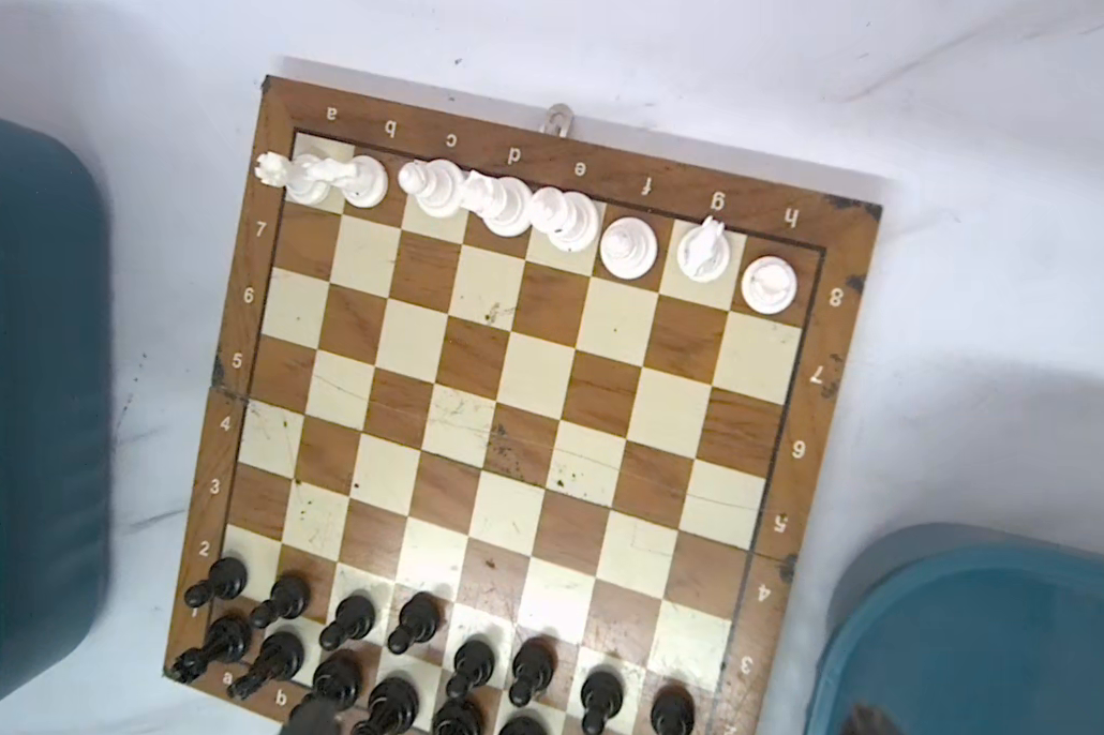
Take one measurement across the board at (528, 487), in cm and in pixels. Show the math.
True span ≈ 23.9 cm
Opposite edges: (204, 417), (798, 547)
Span in the image = √((798 - 204)² + (547 - 417)²) = 608 px
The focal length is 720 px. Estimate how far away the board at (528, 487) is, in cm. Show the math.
Depth = focal length · true span / span in the image = 720 · 23.9 / 608 = 28.3 cm
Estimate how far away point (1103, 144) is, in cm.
24.2
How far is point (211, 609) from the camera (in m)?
0.30
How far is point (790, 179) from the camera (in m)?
0.26
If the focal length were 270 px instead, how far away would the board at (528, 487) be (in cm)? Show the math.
Depth = focal length · true span / span in the image = 270 · 23.9 / 608 = 10.6 cm
